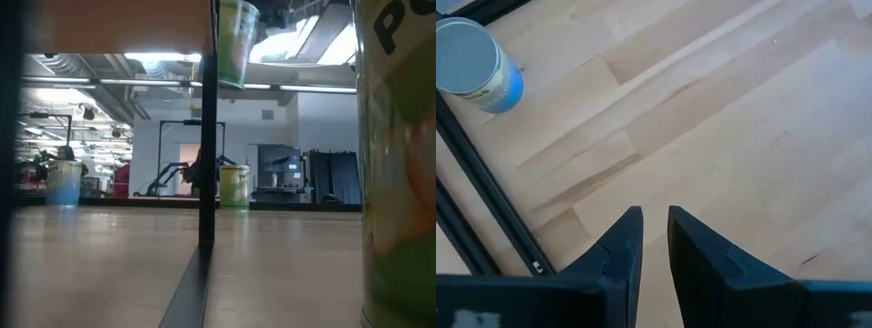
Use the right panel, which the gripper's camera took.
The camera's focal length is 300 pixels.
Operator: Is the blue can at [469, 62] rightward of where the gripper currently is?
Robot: No
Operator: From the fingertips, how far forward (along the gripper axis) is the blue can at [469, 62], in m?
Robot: Looks like 0.181 m.
